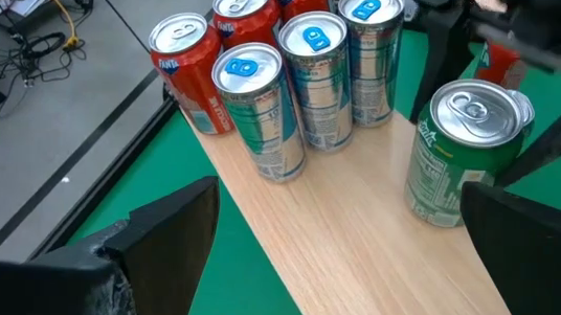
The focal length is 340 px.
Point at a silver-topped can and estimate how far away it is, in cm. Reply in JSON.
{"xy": [371, 5], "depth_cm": 26.7}
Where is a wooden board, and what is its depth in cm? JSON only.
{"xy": [373, 267], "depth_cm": 28.0}
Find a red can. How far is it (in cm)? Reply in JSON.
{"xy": [184, 40], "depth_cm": 29.6}
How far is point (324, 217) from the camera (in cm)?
31.1
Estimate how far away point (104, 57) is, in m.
2.191
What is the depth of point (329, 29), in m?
0.256
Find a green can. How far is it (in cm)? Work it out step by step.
Pixel: (468, 141)
Edge pixels: (418, 118), (493, 178)
Apparent span = √((493 − 418)² + (178 − 118)²) = 96 px
Actual span ≈ 6.0 cm
Distance from the camera = focal length × actual span ÷ apparent span = 340 × 6.0 ÷ 96 = 21.2 cm
